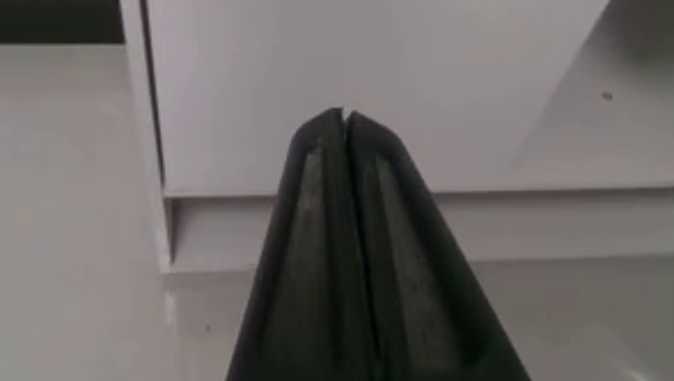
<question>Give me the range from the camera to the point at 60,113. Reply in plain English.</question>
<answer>The point at 60,113 sits about 57.2 centimeters away.</answer>
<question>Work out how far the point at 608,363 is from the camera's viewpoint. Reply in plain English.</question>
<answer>Its depth is about 54.3 centimeters.</answer>
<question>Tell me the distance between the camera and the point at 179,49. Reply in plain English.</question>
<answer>It's roughly 32.3 centimeters from the lens.</answer>
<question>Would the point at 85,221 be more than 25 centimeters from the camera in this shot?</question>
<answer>Yep.</answer>
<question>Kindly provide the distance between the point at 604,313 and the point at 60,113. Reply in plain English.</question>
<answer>It's about 43.6 centimeters.</answer>
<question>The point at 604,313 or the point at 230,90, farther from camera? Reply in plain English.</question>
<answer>It's the point at 604,313.</answer>
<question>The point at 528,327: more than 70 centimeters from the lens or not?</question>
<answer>Nope.</answer>
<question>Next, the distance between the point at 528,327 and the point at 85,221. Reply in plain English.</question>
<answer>The distance is about 32.7 centimeters.</answer>
